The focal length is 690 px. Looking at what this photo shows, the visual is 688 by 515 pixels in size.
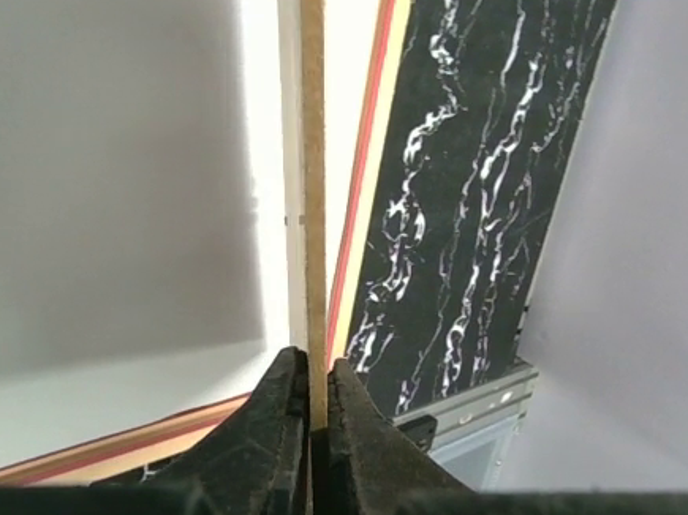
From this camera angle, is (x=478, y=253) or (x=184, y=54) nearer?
(x=184, y=54)

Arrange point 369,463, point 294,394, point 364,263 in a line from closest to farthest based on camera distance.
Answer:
point 369,463, point 294,394, point 364,263

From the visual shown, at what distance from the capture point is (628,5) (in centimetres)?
70.0

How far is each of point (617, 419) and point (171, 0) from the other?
649mm

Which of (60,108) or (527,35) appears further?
(527,35)

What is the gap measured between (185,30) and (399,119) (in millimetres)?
191

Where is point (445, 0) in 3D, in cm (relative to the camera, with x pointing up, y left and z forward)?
(18.3, -7.2, 49.7)

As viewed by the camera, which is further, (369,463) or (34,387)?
(34,387)

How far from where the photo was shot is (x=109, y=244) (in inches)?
14.63

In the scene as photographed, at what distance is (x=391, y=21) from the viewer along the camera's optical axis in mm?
457

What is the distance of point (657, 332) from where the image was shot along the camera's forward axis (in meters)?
0.717

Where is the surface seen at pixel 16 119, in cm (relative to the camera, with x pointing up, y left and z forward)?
(6.4, 15.2, 31.4)

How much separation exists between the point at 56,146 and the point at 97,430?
0.180 metres

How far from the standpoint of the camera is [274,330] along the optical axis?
1.614ft

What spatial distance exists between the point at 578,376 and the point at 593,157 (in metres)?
0.251

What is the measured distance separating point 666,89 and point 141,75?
0.539 metres

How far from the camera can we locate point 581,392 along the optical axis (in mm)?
791

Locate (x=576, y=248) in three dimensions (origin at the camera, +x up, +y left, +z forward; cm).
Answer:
(0.9, -26.0, 77.3)

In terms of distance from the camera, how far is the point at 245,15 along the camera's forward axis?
38.6 cm

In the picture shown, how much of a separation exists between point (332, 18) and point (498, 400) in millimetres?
525

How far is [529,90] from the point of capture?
2.004ft

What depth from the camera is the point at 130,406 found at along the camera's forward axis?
0.423 meters

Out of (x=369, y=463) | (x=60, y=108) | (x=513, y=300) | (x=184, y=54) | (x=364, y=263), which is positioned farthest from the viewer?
(x=513, y=300)
